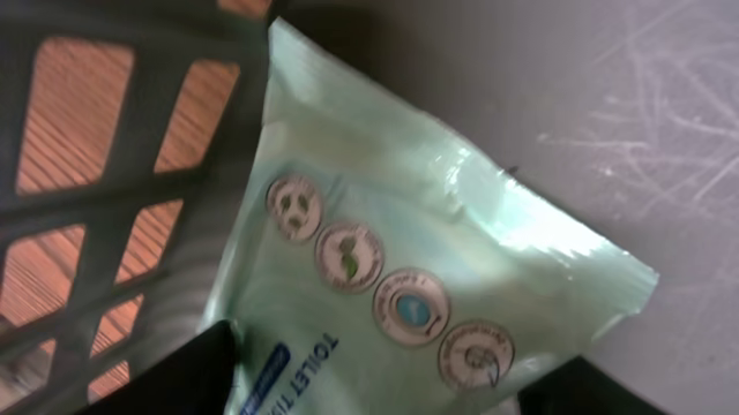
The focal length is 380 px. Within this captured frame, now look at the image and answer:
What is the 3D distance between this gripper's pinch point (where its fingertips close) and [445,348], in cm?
2.6

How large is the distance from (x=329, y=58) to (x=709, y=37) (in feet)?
0.24

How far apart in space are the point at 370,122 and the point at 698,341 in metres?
0.09

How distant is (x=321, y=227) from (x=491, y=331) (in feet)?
0.13

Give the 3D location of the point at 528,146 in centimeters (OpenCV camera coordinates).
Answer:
(3.5, -1.4, 8.3)

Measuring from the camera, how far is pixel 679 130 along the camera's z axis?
0.242ft

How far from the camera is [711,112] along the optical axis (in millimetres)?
71

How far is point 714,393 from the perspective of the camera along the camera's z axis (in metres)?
0.09

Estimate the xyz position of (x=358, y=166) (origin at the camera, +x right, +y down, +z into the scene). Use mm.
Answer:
(-3, -9, 82)

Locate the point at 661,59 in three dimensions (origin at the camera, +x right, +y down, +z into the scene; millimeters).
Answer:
(55, -29, 71)

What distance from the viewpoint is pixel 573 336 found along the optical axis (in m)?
0.08

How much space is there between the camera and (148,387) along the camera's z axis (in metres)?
0.06

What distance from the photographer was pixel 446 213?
3.17 inches

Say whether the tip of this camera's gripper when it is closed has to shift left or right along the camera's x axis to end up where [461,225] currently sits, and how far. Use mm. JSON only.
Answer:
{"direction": "right", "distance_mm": 20}

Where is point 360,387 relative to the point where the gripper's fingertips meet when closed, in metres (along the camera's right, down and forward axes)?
(-0.001, 0.004, -0.016)

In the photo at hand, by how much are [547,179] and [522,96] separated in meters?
0.02

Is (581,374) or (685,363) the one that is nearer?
(581,374)

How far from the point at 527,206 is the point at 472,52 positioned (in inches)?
1.39

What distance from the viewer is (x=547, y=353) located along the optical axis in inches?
3.00

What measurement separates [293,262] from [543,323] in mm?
53

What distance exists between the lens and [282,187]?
82 millimetres

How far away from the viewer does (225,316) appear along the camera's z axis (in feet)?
0.29
